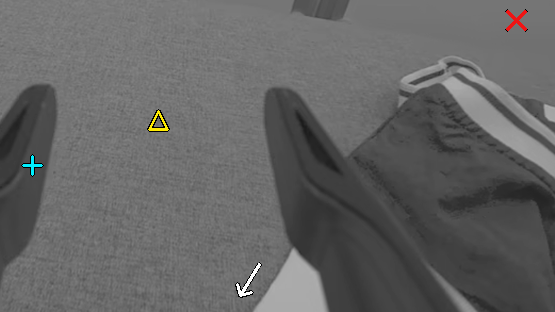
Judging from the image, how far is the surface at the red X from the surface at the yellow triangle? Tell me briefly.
Close to 69.0 centimetres.
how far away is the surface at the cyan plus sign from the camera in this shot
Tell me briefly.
The camera is 8.2 centimetres from the surface at the cyan plus sign.
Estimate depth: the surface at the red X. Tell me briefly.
The surface at the red X sits about 81.8 centimetres away.
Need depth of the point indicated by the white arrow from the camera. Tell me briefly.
The point indicated by the white arrow sits about 22.2 centimetres away.
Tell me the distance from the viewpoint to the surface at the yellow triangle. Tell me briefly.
Close to 28.2 centimetres.
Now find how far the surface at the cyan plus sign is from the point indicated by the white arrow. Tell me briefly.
That's roughly 15.2 centimetres.
